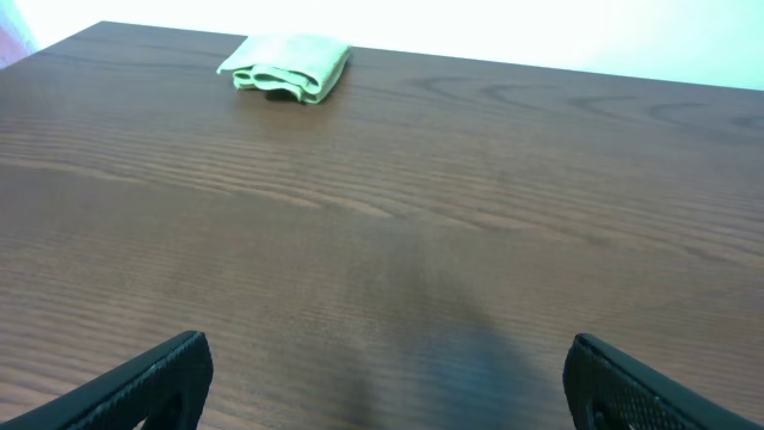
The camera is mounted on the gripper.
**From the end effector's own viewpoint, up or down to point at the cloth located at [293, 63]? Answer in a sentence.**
Go up to aim at the cloth.

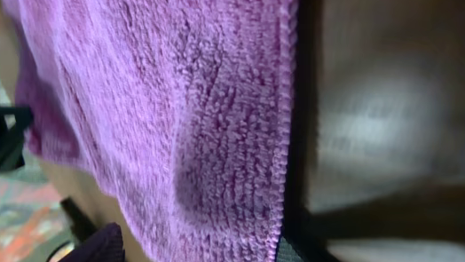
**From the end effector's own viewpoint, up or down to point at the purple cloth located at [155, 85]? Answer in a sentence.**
Go up to aim at the purple cloth.

